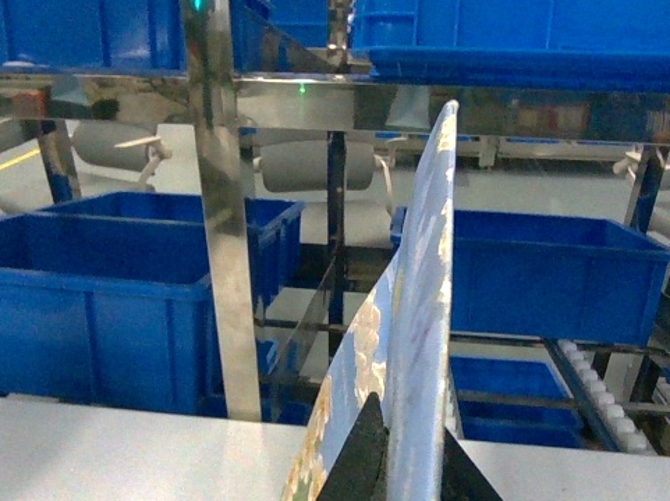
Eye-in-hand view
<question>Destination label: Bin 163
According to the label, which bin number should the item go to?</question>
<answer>The item should go to bin 163.</answer>
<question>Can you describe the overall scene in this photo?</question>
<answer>A light blue, patterned item with a thin, flexible look is held upright over a white surface, with dark gripper tips at the bottom. Behind it is a shiny metal rack holding several blue bins. The setting looks like a warehouse or workshop.</answer>
<question>Tell me the distance from the viewpoint to pixel (662,309). Reply in plain English.</question>
<answer>102.7 centimetres.</answer>
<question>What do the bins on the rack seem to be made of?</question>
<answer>They seem to be made of hard plastic.</answer>
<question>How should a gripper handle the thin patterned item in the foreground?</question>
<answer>Hold it gently but securely so that it doesn't crease or slip.</answer>
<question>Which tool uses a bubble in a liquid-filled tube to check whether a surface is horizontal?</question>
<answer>A spirit level</answer>
